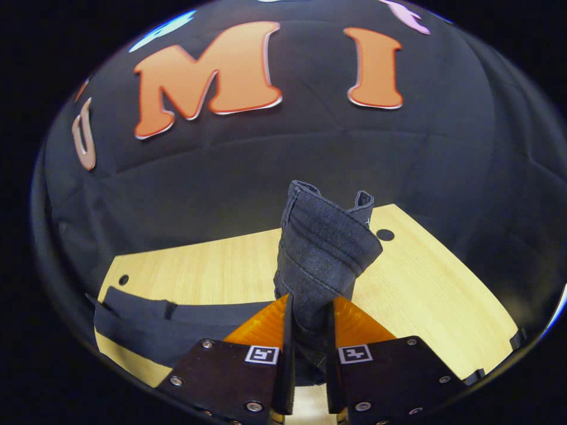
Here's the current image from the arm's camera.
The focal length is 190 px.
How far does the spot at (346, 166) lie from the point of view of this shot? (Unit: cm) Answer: 46.7 cm from the camera.
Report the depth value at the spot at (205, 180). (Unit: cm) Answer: 44.4 cm.
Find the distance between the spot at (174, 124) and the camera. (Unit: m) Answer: The spot at (174, 124) sits about 0.332 m away.
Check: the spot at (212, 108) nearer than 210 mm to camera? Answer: no
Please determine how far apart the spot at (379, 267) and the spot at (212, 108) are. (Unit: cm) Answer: About 55.2 cm.
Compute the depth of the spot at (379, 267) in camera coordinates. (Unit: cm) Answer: About 38.6 cm.
